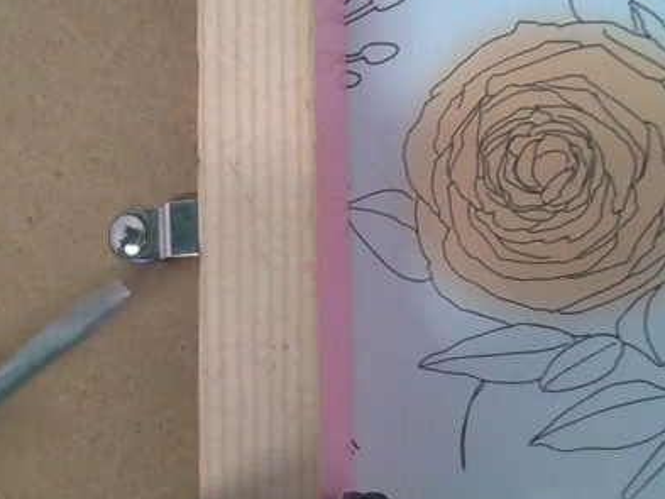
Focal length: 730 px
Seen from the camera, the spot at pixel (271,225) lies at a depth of 89mm.
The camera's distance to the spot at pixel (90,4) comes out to 110mm.
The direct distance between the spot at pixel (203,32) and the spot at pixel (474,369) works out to 57mm.
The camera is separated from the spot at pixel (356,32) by 109mm.
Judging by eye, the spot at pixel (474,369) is 101mm from the camera.
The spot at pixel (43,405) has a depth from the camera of 106mm.
